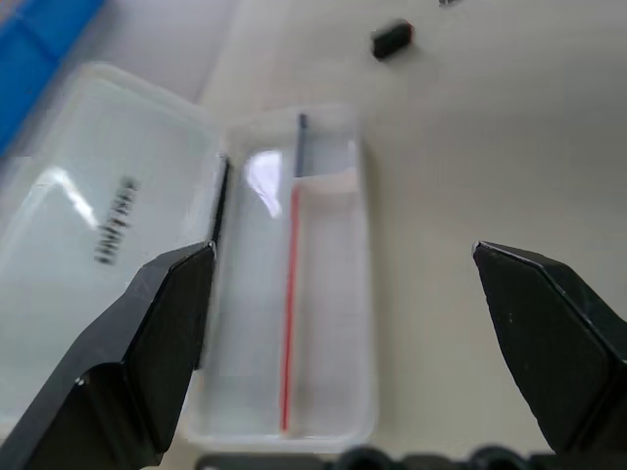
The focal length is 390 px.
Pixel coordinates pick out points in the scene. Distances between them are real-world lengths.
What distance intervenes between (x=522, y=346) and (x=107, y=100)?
0.744 feet

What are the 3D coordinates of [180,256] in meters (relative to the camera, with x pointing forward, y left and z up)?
(0.085, 0.029, -0.004)

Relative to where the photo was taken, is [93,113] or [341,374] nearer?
[341,374]

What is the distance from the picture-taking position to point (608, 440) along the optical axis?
6.1cm

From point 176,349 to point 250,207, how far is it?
15.9cm

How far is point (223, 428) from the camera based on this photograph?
166 mm

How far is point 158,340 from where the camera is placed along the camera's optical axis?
68 millimetres

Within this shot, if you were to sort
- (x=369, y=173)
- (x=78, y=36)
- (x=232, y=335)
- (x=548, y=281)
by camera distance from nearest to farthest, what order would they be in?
(x=548, y=281), (x=232, y=335), (x=369, y=173), (x=78, y=36)

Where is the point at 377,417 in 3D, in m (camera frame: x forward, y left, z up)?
(0.152, -0.026, -0.072)

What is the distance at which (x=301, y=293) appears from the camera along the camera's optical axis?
0.631 ft

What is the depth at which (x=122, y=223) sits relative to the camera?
0.625 feet

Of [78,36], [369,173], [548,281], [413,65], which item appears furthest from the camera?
[78,36]

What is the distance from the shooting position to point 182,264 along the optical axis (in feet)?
0.266

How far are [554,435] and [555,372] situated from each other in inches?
0.47

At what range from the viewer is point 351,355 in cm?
16.7

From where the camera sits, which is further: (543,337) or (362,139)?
(362,139)

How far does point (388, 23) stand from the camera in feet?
1.006

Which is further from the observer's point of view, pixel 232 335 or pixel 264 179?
pixel 264 179

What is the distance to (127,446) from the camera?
64 mm

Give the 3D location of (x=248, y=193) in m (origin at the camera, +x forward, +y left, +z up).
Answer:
(0.236, 0.039, 0.026)

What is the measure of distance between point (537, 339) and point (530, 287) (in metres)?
0.010

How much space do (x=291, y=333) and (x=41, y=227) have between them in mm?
121

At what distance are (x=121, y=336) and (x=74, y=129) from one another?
0.576 ft
